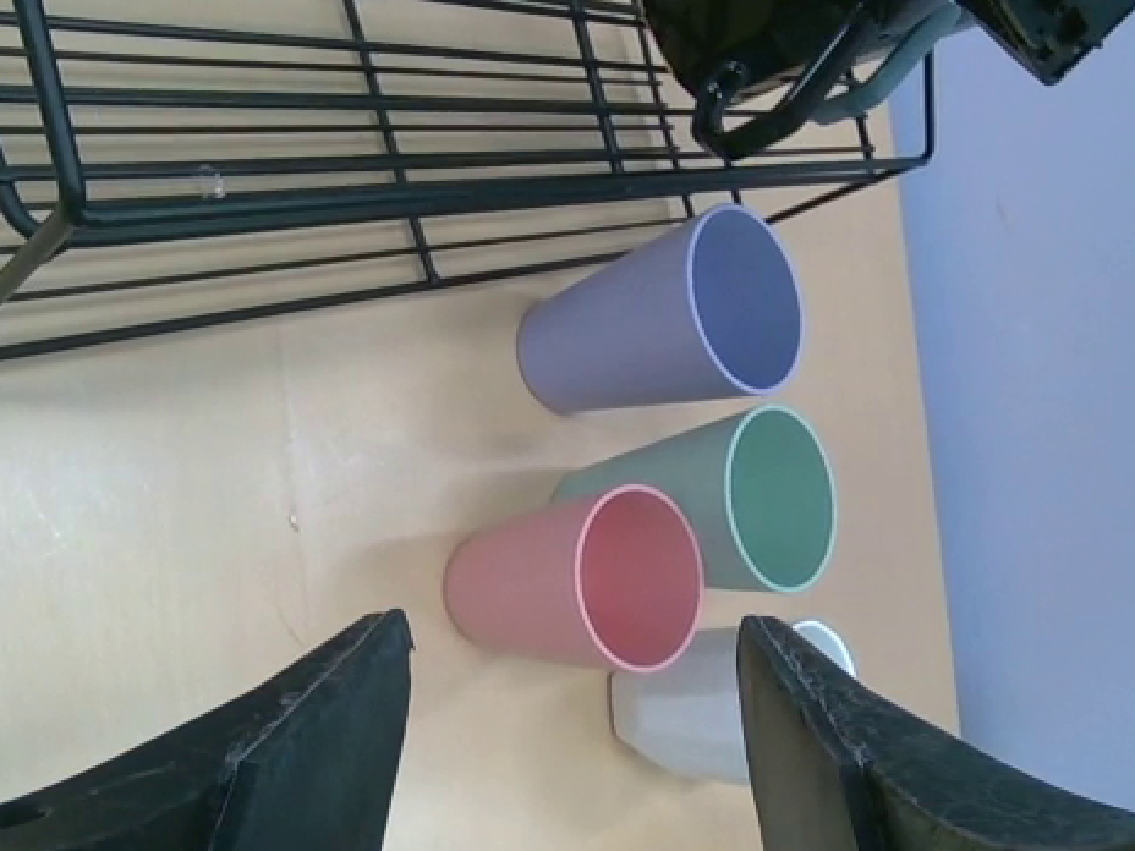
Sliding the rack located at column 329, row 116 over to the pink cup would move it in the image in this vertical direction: down.
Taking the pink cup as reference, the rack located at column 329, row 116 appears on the left side in the photo.
